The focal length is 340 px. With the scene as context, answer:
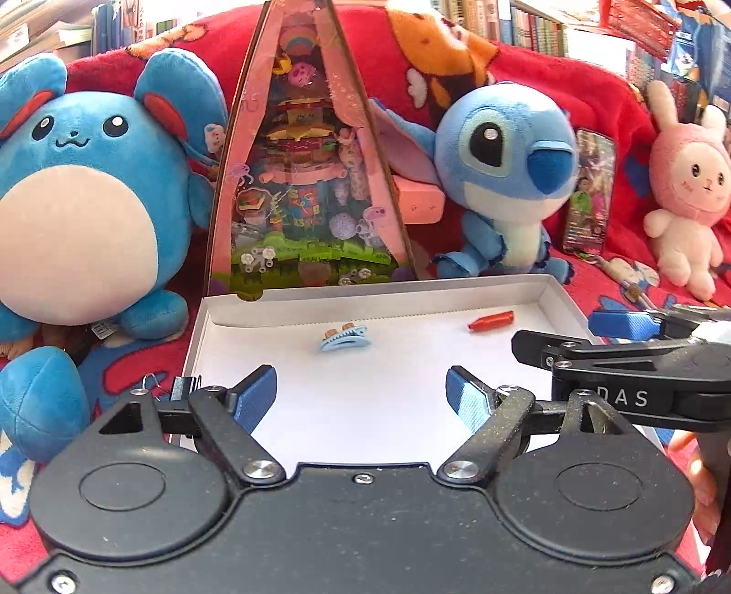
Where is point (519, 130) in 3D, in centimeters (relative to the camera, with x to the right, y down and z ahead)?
(11.5, -11.6, 21.4)

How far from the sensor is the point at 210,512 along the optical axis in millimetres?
44

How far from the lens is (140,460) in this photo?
0.173ft

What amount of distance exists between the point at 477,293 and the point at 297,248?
15.0 centimetres

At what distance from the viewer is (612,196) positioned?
0.35 metres

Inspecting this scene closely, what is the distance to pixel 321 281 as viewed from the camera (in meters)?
0.27

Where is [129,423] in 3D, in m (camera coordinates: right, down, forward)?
(-0.067, 0.039, 0.075)

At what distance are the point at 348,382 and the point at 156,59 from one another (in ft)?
0.87

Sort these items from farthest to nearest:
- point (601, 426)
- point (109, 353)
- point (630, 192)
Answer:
point (630, 192) → point (109, 353) → point (601, 426)

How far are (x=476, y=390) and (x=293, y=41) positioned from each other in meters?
0.20

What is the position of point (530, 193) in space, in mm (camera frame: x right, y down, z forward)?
(130, -74, 237)

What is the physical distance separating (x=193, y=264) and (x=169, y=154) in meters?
0.10

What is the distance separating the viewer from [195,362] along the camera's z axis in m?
0.20

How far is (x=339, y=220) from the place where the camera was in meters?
0.25

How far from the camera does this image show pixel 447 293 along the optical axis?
26.8 cm

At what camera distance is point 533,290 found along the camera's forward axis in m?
0.28

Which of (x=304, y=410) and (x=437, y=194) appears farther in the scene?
(x=437, y=194)

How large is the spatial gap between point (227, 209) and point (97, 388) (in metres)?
0.17

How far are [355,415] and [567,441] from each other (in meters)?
0.16

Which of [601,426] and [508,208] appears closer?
[601,426]

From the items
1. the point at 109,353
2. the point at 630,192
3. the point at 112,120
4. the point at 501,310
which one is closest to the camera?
the point at 112,120

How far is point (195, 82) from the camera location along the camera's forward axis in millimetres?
178

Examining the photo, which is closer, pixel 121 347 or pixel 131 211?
pixel 131 211
